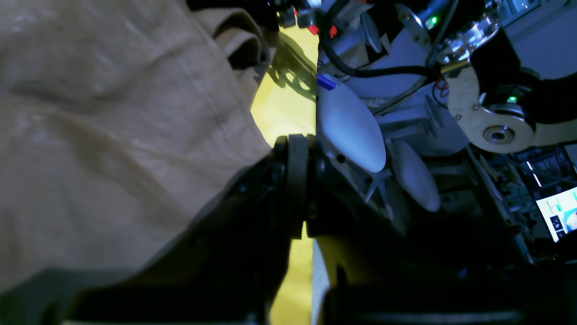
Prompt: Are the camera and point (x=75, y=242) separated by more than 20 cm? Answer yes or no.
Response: no

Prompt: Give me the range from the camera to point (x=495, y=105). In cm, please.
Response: 24.1 cm

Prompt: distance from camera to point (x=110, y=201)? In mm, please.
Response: 108 mm

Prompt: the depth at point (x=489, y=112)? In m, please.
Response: 0.244 m

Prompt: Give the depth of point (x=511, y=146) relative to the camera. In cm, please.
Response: 25.8 cm

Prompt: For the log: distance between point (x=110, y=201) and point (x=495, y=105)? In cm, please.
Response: 32.1 cm

